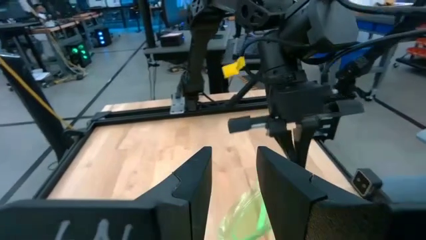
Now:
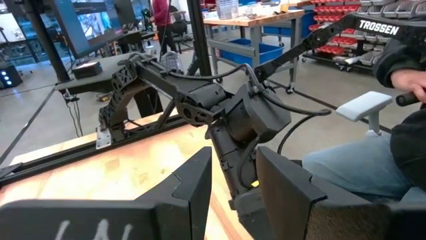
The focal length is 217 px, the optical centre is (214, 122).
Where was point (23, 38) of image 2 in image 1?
[119, 4]
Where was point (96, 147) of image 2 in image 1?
[170, 112]
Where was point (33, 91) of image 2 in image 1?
[118, 52]
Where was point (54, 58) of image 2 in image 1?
[148, 24]
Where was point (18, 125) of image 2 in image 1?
[104, 79]
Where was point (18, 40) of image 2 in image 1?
[115, 6]
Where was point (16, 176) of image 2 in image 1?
[106, 121]
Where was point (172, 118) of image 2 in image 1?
[245, 100]
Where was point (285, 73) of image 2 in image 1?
[368, 76]
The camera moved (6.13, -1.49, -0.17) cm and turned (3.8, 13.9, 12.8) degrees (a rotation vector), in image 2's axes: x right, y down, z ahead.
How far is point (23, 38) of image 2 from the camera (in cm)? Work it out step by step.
In image 1: (119, 4)
Lens distortion: small
Corrected for the turn = (119, 4) rotated by (-3.8, -13.9, -12.8) degrees = (25, 37)
Shift in x = 25 - 23 = 2 px, too small to triangulate
Depth by eye ≈ 501.2 cm
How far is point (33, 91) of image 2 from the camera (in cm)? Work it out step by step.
In image 1: (118, 52)
Lens distortion: small
Corrected for the turn = (118, 52) rotated by (-3.8, -13.9, -12.8) degrees = (34, 90)
Shift in x = 34 - 33 = 1 px, too small to triangulate
Depth by eye ≈ 472.6 cm
